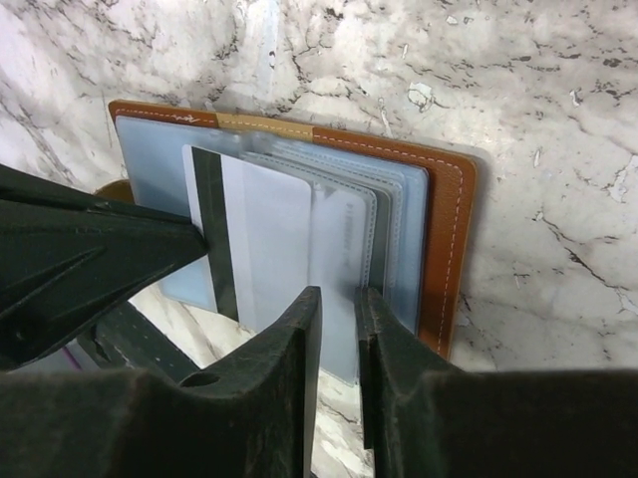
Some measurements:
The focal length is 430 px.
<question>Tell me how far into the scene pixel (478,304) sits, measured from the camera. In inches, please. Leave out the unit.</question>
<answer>5.4</answer>
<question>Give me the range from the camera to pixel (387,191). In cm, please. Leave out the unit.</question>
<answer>13.1</answer>
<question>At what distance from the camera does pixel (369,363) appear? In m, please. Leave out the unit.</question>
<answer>0.088</answer>
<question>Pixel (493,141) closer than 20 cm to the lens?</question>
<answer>Yes</answer>
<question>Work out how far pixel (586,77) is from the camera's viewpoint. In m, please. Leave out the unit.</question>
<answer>0.096</answer>
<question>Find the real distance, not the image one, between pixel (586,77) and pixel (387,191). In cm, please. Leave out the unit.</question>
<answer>6.0</answer>
